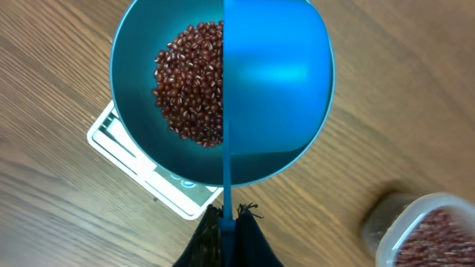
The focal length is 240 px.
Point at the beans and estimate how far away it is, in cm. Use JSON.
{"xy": [188, 81], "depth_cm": 21.8}
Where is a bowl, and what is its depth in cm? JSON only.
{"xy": [130, 81], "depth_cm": 19.4}
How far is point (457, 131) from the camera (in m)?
0.304
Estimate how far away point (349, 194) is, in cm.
30.0
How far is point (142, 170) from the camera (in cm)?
26.3
